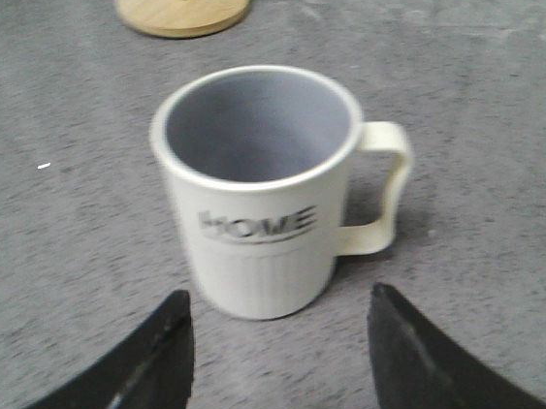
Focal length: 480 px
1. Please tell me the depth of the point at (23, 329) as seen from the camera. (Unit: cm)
23.9 centimeters
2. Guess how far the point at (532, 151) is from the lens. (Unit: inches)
12.5 inches
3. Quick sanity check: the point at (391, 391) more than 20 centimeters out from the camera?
no
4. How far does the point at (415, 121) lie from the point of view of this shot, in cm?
34.4 centimeters
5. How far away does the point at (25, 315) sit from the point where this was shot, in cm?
24.4 centimeters
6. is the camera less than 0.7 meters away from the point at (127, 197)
yes
